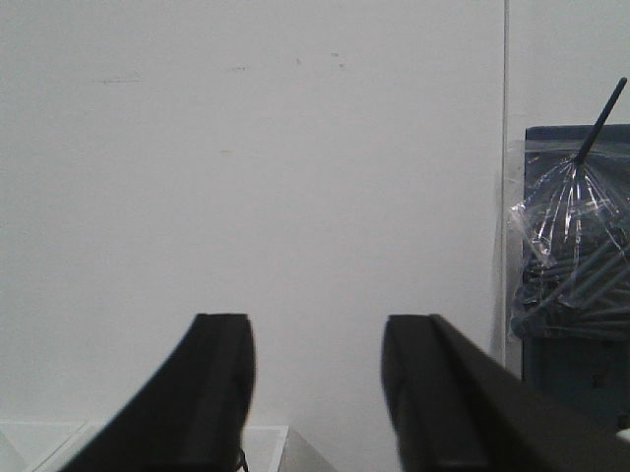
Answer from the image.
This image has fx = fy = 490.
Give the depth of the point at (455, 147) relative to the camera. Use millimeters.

696 millimeters

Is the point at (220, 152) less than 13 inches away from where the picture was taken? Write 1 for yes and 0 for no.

0

